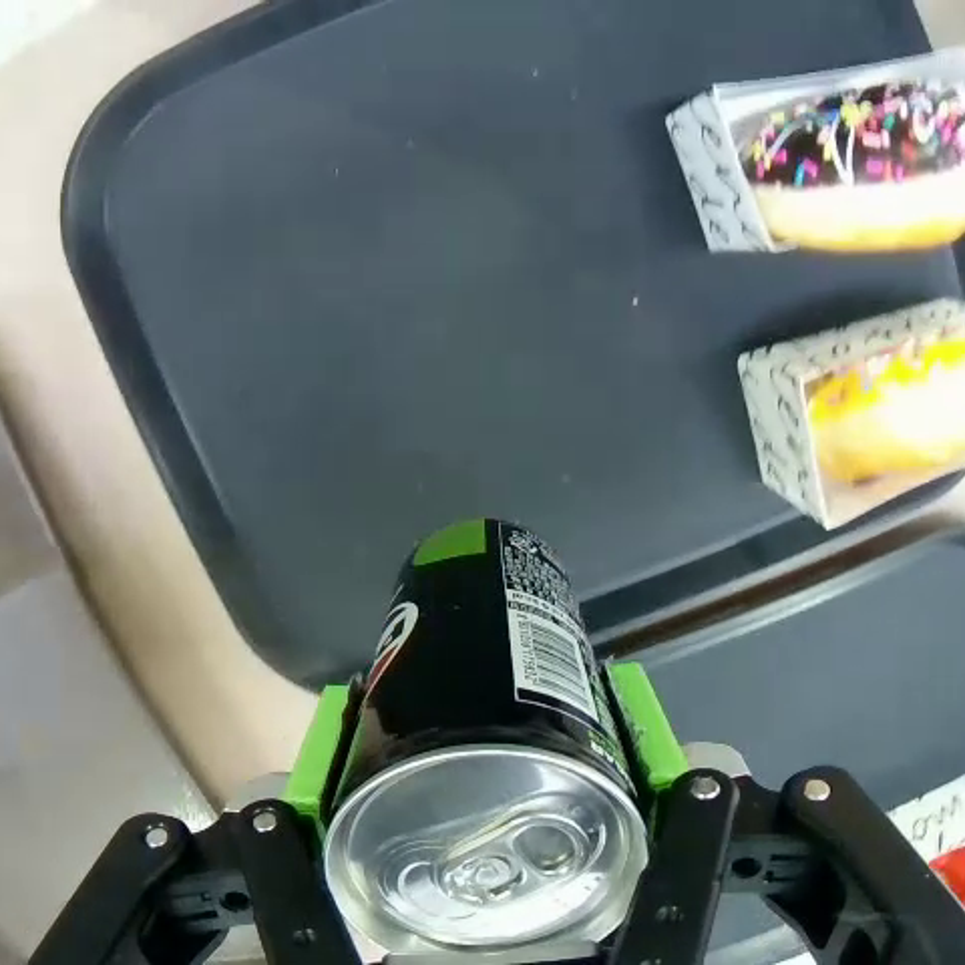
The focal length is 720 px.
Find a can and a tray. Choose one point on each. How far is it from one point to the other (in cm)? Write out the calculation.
Can: at (489, 829), depth ≈ 10.2 cm
Tray: at (403, 290), depth ≈ 24.5 cm
Difference in the image plane ≈ 12.9 cm
Depth difference = 24.5 − 10.2 = 14.3 cm
Total distance = √(difference in the image plane² + depth difference²) = √(12.9² + 14.3²) = 19.3 cm
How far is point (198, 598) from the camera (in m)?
0.286
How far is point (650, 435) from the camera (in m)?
0.265
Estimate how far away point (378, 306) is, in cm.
24.7
